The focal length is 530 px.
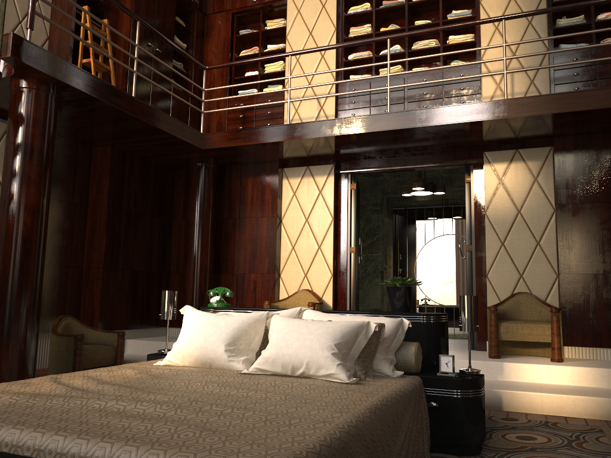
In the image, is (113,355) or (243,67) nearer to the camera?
(113,355)

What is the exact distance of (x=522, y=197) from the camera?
15.9 ft

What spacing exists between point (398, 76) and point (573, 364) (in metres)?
3.21

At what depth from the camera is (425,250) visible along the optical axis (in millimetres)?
7012

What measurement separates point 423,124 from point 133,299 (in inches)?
133

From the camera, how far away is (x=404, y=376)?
8.06 ft

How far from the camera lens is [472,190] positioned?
5.16m

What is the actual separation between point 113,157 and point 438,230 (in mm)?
4107

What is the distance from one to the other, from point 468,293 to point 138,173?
359 centimetres

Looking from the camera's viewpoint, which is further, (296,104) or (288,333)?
(296,104)

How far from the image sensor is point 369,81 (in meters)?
5.64

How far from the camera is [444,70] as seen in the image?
5.34m

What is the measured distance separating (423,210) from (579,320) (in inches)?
115

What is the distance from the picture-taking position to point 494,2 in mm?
5168

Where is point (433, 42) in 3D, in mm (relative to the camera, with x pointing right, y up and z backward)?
(1331, 1946, -5504)

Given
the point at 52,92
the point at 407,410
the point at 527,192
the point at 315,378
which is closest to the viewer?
the point at 407,410

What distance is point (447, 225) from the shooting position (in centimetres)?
695

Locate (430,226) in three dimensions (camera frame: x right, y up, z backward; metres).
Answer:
(1.66, 0.04, -7.03)

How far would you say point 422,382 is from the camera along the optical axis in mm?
2493

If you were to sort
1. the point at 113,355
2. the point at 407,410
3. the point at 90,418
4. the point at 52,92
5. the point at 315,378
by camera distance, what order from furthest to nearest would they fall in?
the point at 113,355
the point at 52,92
the point at 315,378
the point at 407,410
the point at 90,418

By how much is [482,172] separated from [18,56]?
3996 millimetres

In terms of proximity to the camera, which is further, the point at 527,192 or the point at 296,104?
the point at 296,104

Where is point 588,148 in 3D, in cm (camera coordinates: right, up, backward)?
(246, 70, -460)
